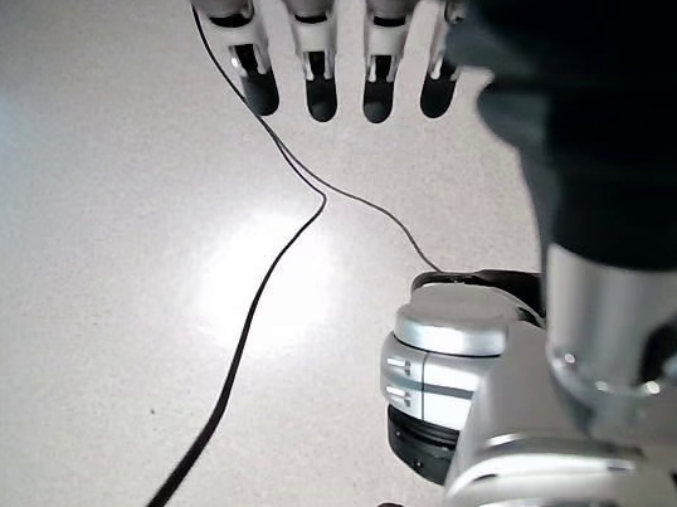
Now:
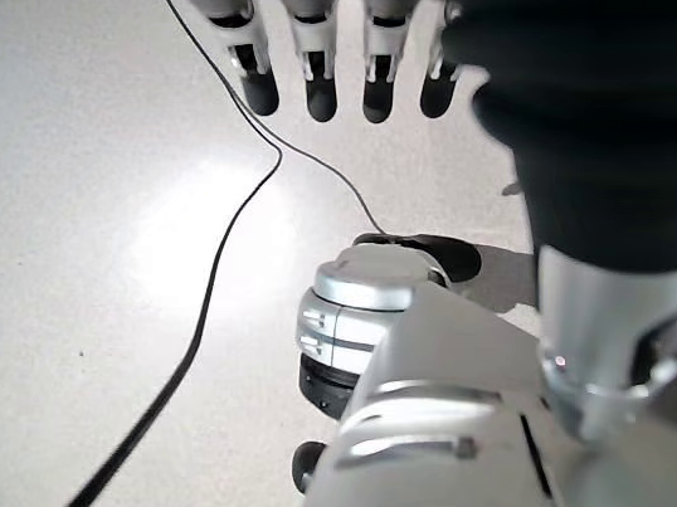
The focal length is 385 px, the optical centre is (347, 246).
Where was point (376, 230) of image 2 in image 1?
[433, 268]
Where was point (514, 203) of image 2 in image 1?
hidden
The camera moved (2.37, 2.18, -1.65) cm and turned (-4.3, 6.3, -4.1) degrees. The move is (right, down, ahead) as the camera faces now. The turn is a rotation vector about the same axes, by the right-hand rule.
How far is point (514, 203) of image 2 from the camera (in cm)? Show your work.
In image 1: hidden, so can't triangulate
Depth: about 57.5 cm
